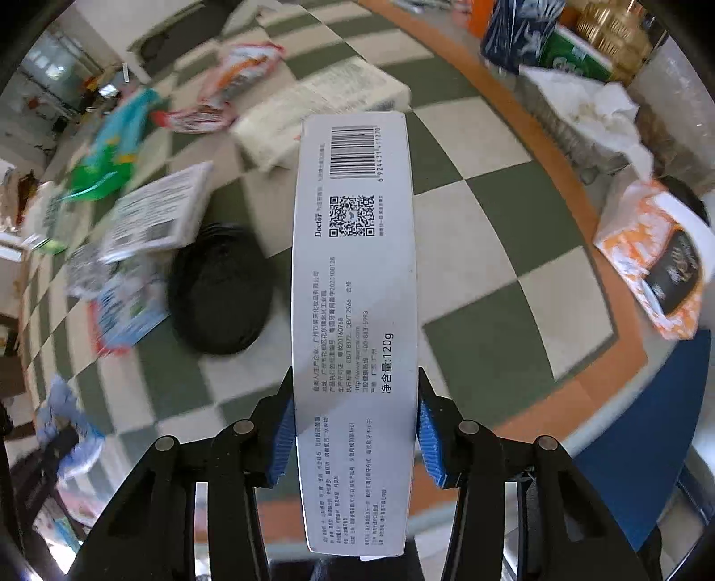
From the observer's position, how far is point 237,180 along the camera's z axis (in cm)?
18.8

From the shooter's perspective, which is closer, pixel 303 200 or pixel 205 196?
pixel 303 200

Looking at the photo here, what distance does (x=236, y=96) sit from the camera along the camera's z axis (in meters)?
0.21

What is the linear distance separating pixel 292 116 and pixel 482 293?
0.19m

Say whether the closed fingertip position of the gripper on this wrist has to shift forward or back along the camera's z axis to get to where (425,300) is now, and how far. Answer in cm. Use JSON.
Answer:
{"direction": "forward", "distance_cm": 3.4}

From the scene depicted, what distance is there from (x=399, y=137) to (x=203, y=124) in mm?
209

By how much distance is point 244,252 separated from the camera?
0.557 ft

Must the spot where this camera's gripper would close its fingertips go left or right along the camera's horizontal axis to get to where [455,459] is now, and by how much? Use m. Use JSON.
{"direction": "right", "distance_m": 0.028}

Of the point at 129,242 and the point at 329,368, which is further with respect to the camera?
the point at 129,242

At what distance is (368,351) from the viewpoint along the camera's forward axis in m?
0.10

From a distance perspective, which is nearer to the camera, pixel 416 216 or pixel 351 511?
pixel 351 511

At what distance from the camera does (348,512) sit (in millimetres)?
96

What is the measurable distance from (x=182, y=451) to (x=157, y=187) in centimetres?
21.8

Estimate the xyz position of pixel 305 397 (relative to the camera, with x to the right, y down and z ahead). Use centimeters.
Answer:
(-1.9, 3.6, 10.1)

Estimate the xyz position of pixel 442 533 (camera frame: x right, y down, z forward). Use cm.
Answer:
(6.3, 16.5, 14.0)

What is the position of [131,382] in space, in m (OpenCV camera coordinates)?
(-0.194, 0.068, 0.174)

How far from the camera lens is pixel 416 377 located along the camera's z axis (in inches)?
3.95

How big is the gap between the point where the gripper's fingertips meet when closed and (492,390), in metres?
0.09

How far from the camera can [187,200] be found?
0.16 meters

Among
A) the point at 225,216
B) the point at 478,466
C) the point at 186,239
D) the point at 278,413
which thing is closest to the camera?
the point at 478,466

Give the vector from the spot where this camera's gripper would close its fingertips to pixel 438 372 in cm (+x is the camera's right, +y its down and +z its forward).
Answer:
(4.8, 0.4, 2.7)

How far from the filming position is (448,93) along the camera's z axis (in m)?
0.18

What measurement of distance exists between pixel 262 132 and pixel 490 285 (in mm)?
200

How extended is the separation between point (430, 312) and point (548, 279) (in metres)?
0.09

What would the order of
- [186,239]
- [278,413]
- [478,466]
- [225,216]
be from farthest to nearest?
[225,216] > [186,239] > [278,413] > [478,466]

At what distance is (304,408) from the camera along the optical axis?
100 millimetres

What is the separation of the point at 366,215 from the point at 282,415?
0.258 feet
